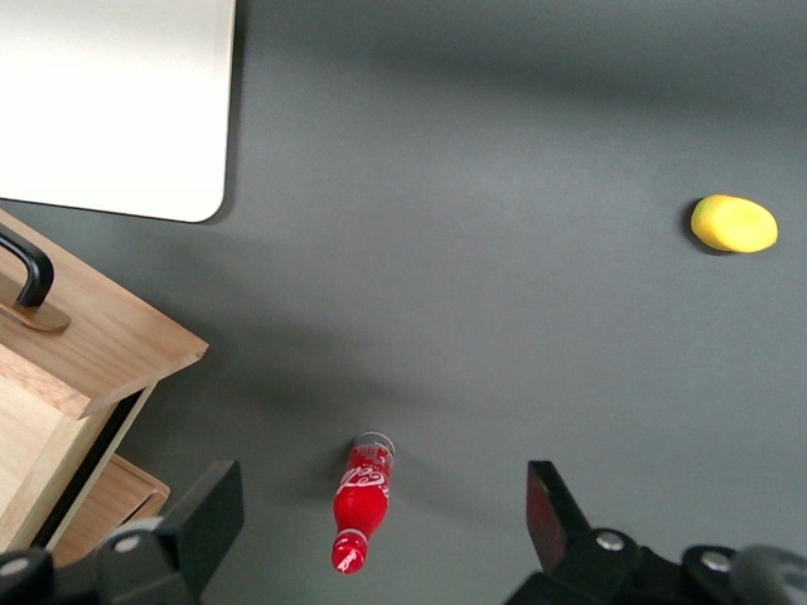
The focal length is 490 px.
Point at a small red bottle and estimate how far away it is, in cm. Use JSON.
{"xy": [362, 492], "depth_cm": 46.4}
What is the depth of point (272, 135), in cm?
52.5
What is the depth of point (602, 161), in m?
0.525
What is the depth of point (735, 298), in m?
0.547
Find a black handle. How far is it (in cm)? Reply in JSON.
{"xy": [34, 259], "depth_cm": 28.3}
